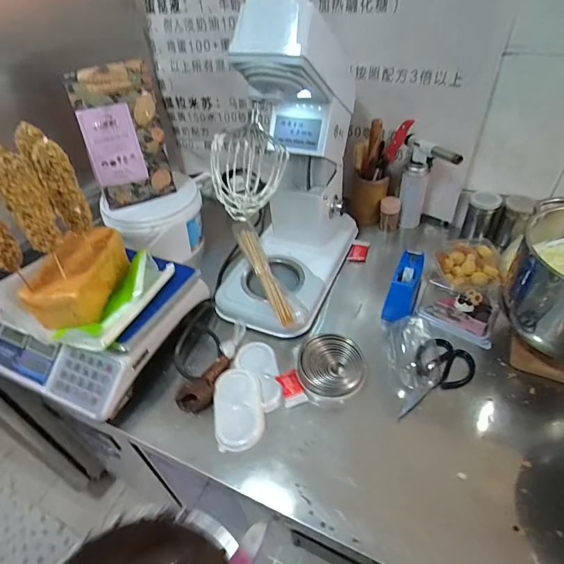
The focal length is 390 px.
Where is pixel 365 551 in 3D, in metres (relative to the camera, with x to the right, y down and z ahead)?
(0.113, 0.369, 0.528)

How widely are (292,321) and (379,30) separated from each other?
0.631 meters

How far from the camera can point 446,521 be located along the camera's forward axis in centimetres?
54.8

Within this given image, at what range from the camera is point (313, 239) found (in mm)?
869

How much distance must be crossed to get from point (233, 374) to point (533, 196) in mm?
793

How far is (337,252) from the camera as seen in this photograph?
91.4 centimetres

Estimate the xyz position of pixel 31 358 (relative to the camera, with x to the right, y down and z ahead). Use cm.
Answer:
(-47.0, 14.4, 72.7)

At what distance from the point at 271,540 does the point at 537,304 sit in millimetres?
971

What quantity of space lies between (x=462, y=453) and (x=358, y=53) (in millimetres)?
822

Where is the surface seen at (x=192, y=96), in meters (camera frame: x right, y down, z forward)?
(-0.247, -0.508, 1.062)

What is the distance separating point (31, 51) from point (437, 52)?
2.850 ft

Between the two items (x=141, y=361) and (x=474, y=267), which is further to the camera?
(x=474, y=267)

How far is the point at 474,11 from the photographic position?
2.340ft

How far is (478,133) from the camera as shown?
33.57 inches

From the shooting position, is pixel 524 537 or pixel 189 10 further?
pixel 189 10

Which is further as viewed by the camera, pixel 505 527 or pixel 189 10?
pixel 189 10

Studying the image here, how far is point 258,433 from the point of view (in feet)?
2.124

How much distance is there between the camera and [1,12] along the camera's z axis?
0.772 m

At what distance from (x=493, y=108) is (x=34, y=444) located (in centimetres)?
138.5

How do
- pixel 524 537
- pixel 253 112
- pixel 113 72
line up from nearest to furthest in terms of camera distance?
pixel 524 537 → pixel 253 112 → pixel 113 72

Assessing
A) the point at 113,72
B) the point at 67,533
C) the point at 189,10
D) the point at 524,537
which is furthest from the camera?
the point at 67,533

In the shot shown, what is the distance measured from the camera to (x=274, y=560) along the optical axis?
111.8 centimetres

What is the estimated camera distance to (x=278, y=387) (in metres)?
0.698
